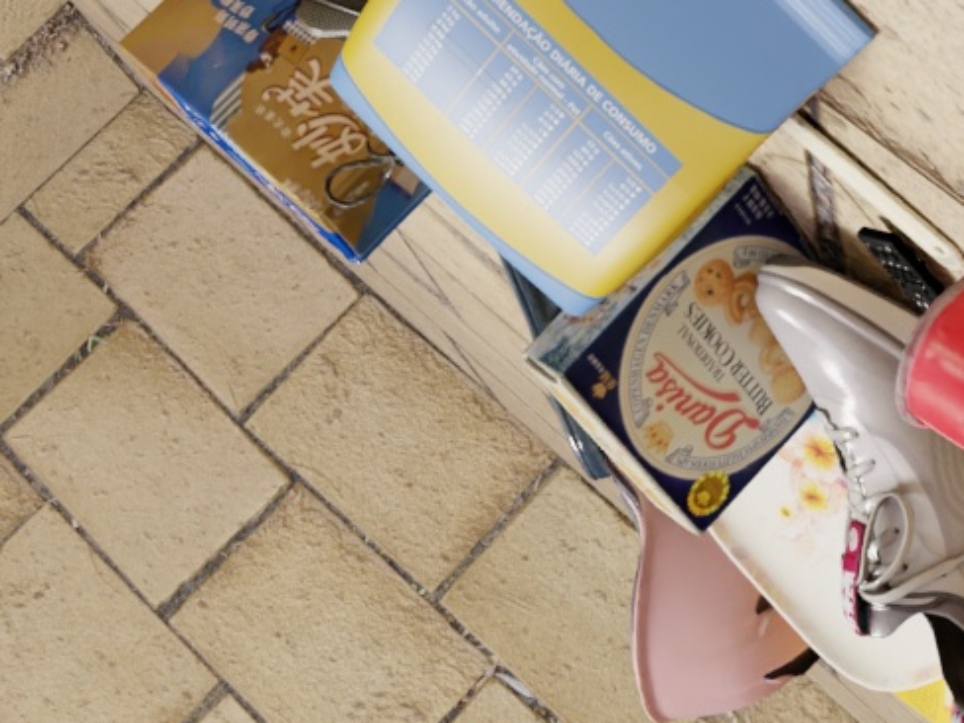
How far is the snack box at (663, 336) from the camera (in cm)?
92.7
